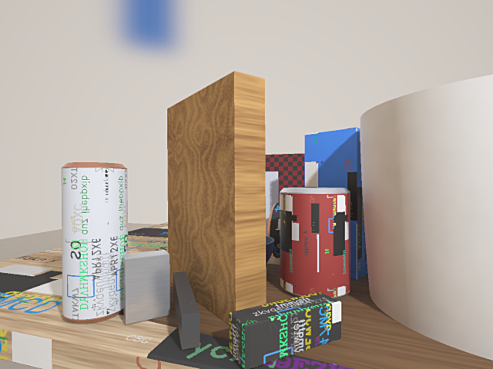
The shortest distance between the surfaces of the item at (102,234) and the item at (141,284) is 4 millimetres.
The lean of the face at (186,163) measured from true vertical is 0°.
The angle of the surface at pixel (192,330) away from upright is 0°.
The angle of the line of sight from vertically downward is 90°.
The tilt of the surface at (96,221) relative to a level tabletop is 90°.
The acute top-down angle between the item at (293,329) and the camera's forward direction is 63°.
